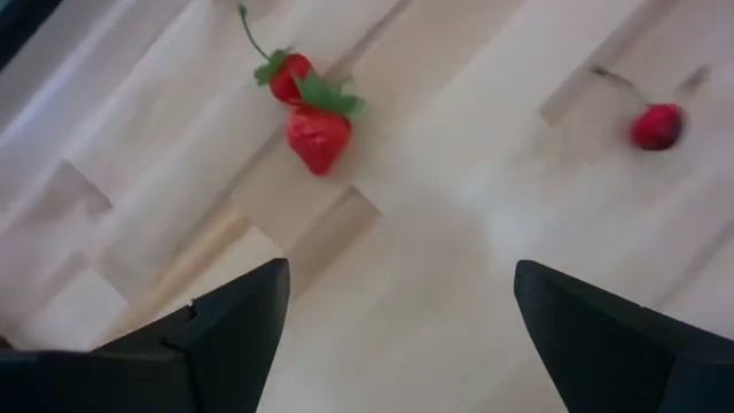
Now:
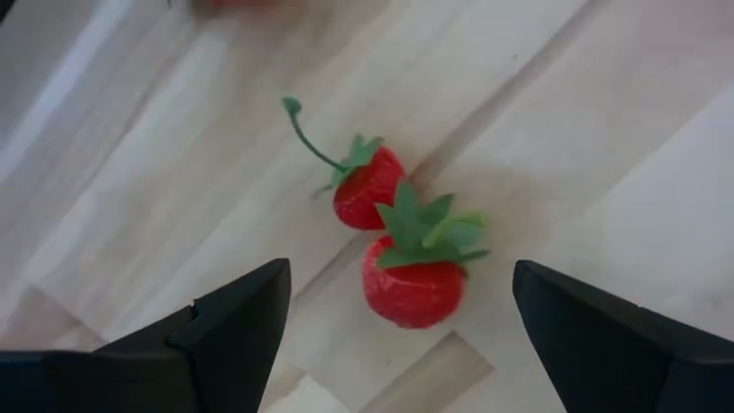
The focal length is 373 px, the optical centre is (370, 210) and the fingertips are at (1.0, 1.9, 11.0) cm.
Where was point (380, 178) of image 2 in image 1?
[297, 64]
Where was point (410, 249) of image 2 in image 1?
[313, 102]
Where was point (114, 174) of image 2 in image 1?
[136, 81]
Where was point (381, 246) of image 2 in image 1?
[298, 107]
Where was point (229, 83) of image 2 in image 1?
[211, 24]
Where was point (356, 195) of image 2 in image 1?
[281, 75]
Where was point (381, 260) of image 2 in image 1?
[297, 114]
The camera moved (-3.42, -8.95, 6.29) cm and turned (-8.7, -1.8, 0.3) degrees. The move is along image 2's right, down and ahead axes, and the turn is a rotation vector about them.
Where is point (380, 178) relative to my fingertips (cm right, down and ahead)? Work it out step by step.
Same point in image 1: (297, 64)
Lens distortion: small
With the camera's turn undone = (297, 64) rotated by (8.7, 1.8, -0.3) degrees = (303, -4)
Disparity in y = -4 − 178 = -182 px
Pixels from centre = -4 − 210 = -214 px
Depth = (focal length × move down − pixels from centre × move ahead) / disparity = (373 × (-8.95) − (-214) × 6.29) / (-182) = (-3338.35 − (-1346.06)) / (-182) = -1992.29 / (-182) = 10.9 cm
Right of the camera = (x − centre x) × depth / focal length = (380 − 370) × 10.9 / 373 = 0.3 cm
Down from the camera = (y − centre y) × depth / focal length = (178 − 210) × 10.9 / 373 = -0.9 cm
From the fingertips = (right, down, depth) − fingertips = (0.3, -0.9, 10.9) − (1.0, 1.9, 11.0) = (-0.7, -2.8, -0.1) cm
If I closed now, would that point be between the fingertips? no
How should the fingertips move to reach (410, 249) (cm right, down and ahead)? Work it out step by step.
Same point in image 1: (313, 102)
Lens distortion: small
With the camera's turn undone = (313, 102) rotated by (8.7, 1.8, -0.3) degrees = (321, 38)
Disparity in y = 38 − 249 = -211 px
Pixels from centre = 38 − 210 = -172 px
Depth = (focal length × move down − pixels from centre × move ahead) / disparity = (373 × (-8.95) − (-172) × 6.29) / (-211) = (-3338.35 − (-1081.88)) / (-211) = -2256.47 / (-211) = 10.7 cm
Right of the camera = (x − centre x) × depth / focal length = (410 − 370) × 10.7 / 373 = 1.1 cm
Down from the camera = (y − centre y) × depth / focal length = (249 − 210) × 10.7 / 373 = 1.1 cm
From the fingertips = (right, down, depth) − fingertips = (1.1, 1.1, 10.7) − (1.0, 1.9, 11.0) = (0.1, -0.8, -0.3) cm
If I closed now, would that point be between the fingertips? yes
